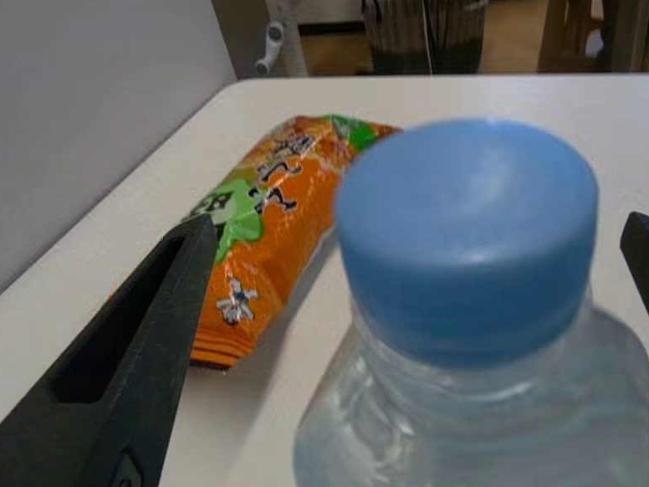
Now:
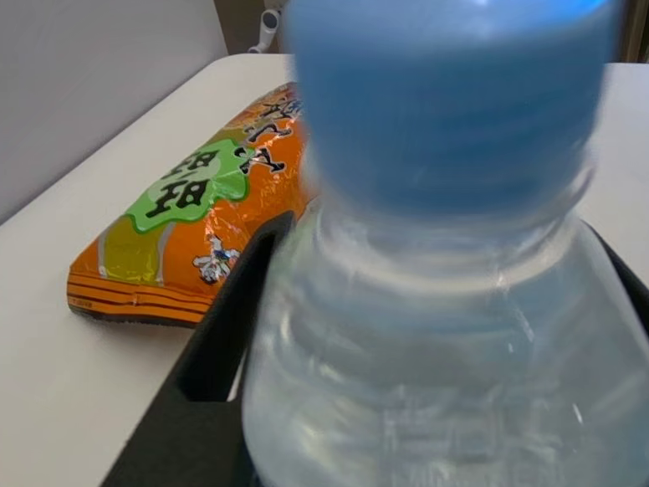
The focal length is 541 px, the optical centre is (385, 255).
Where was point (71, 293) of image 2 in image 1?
hidden
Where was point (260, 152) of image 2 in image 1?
[273, 192]
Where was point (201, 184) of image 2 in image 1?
[219, 227]
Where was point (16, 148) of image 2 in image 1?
[40, 191]
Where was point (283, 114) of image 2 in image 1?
[293, 151]
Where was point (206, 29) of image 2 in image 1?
[215, 58]
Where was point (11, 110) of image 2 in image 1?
[34, 156]
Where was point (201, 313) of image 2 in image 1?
[226, 354]
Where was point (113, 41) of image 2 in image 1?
[126, 79]
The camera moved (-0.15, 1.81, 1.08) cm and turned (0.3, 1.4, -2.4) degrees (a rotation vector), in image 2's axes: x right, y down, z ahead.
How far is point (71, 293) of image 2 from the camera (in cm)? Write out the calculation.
Match in image 1: hidden, so can't triangulate
Depth ≈ 26.9 cm
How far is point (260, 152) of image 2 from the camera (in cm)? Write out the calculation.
Match in image 1: (273, 192)
Lens distortion: small
Without the rotation = (273, 192) rotated by (-0.3, -1.4, 2.4) degrees = (262, 190)
Disparity in y = 190 - 152 = 38 px
Pixels from centre = 190 - 255 = -65 px
Depth = (focal length * move down - pixels from centre * move ahead) / disparity = (541 * 1.81 - (-65) * 1.08) / 38 = (979.21 - (-70.2)) / 38 = 1049.41 / 38 = 27.6 cm
